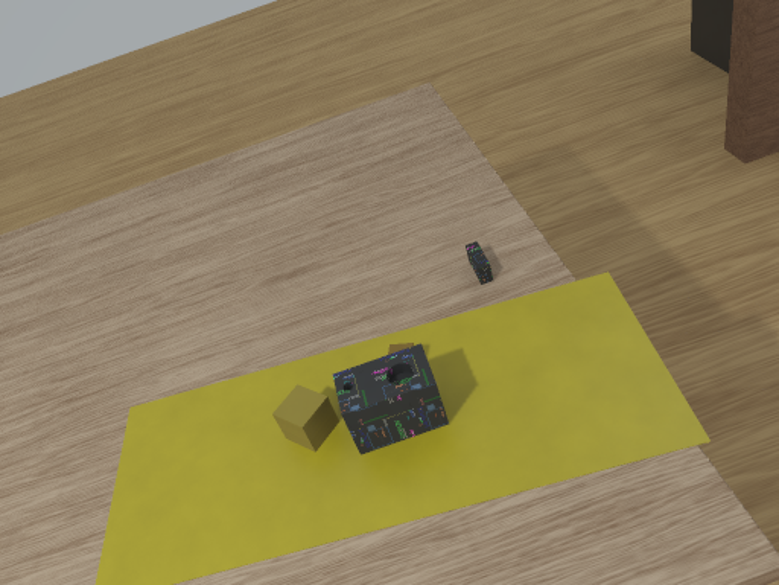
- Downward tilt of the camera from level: 40 degrees
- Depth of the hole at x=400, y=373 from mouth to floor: 1.7 cm
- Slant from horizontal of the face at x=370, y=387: 0 degrees
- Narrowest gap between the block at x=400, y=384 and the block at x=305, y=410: 1.6 cm
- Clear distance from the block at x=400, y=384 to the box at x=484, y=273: 18.6 cm
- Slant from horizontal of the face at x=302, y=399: 0 degrees
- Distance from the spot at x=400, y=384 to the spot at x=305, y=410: 12.7 cm
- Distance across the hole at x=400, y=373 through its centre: 3.3 cm
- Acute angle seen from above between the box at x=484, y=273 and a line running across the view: 77 degrees
